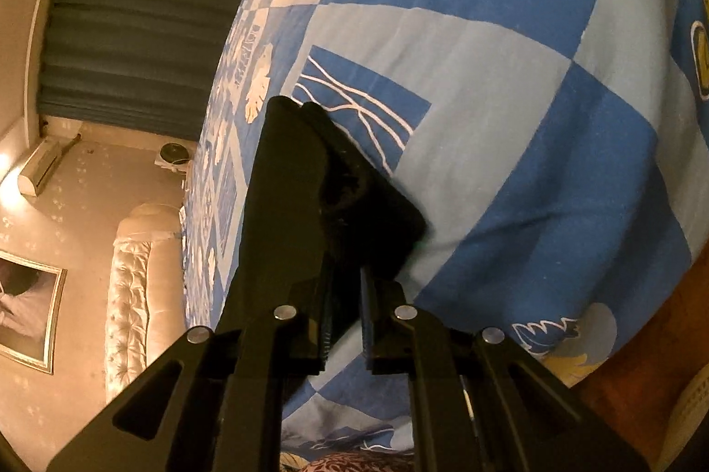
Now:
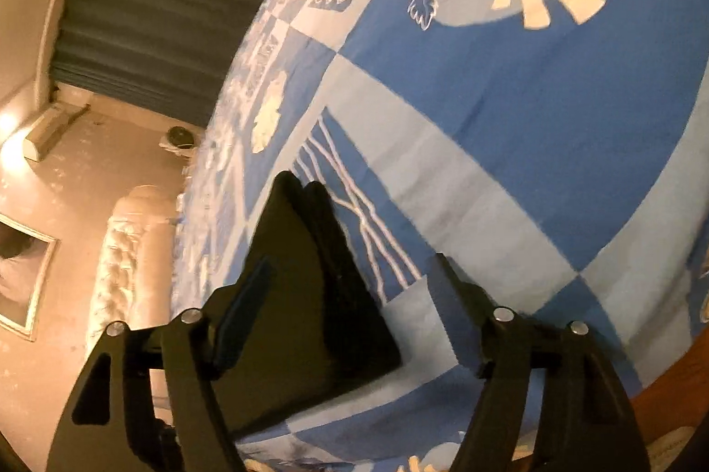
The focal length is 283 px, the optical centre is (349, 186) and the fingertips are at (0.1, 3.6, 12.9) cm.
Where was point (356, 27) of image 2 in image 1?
out of view
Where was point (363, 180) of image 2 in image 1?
[355, 78]
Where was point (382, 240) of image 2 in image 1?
[379, 113]
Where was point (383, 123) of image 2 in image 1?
[365, 29]
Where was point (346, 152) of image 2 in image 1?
[336, 67]
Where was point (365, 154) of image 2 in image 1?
[354, 58]
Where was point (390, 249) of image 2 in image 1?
[387, 118]
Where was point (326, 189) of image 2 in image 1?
[322, 107]
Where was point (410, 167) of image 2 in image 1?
[394, 46]
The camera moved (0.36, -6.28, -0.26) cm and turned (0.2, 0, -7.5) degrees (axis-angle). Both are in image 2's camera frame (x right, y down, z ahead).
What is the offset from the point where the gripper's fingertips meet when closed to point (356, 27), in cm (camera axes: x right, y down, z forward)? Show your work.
In image 1: out of view, so can't triangulate
Depth by eye ≈ 23.6 cm
Right of the camera ≈ 0.7 cm
Down from the camera ≈ -14.9 cm
Offset = (right, down, depth) - fingertips = (0.7, -14.9, 23.6) - (0.1, 3.6, 12.9) = (0.6, -18.5, 10.7) cm
Between the fingers? no
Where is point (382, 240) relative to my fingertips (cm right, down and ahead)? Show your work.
In image 1: (379, 113)
Lens distortion: small
With the camera's turn undone = (379, 113) rotated by (-0.2, 0, 7.5) degrees = (388, 119)
Parallax in y = 119 - 240 = -121 px
Pixels from centre = 119 - 186 = -67 px
Depth = (focal length × move down - pixels from centre × move ahead) / parallax = (283 × (-6.28) - (-67) × (-0.26)) / (-121) = (-1777.24 - 17.42) / (-121) = -1794.66 / (-121) = 14.8 cm
Right of the camera = (x - centre x) × depth / focal length = (382 - 349) × 14.8 / 283 = 1.7 cm
Down from the camera = (y - centre y) × depth / focal length = (240 - 186) × 14.8 / 283 = 2.8 cm
Offset = (right, down, depth) - fingertips = (1.7, 2.8, 14.8) - (0.1, 3.6, 12.9) = (1.6, -0.8, 1.9) cm
Between the fingers? no
